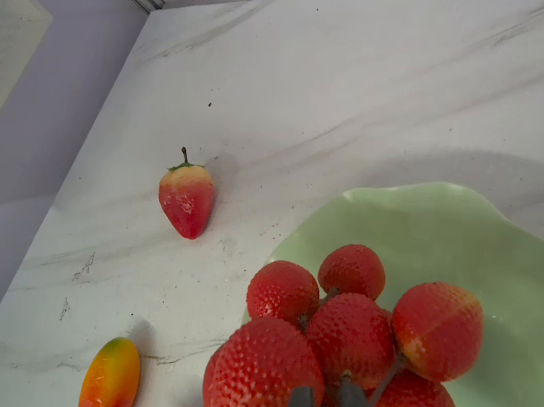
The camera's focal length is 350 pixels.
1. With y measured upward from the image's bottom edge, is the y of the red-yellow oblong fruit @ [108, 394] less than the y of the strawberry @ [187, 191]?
yes
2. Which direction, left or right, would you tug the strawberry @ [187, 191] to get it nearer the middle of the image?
right
